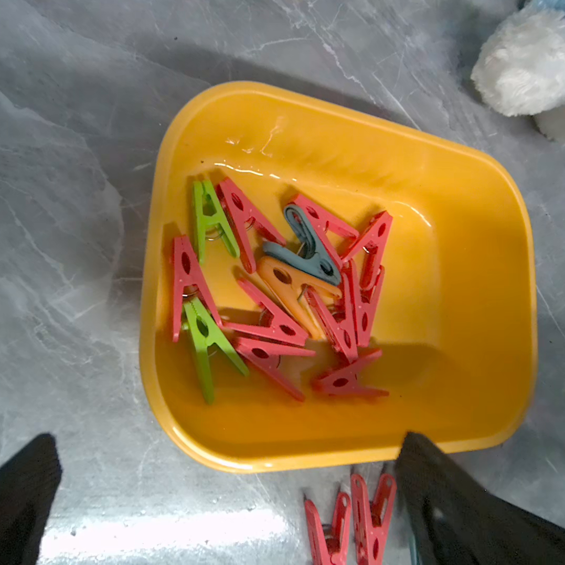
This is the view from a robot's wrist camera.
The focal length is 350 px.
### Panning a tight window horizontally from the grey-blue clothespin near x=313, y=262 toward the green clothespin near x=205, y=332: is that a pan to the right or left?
left

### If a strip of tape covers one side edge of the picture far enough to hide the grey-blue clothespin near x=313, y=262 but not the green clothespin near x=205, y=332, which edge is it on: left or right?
right

